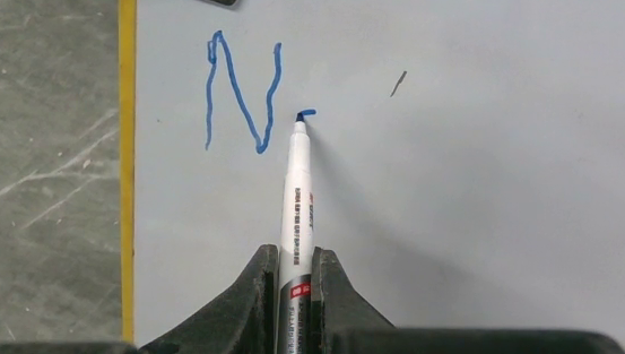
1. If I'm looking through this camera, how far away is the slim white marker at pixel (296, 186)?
16.0 centimeters
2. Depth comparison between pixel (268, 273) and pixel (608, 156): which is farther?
pixel (608, 156)
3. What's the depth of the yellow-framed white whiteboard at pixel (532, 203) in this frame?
21.5 centimeters
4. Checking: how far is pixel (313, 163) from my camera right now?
21.4 centimeters
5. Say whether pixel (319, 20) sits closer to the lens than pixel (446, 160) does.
yes
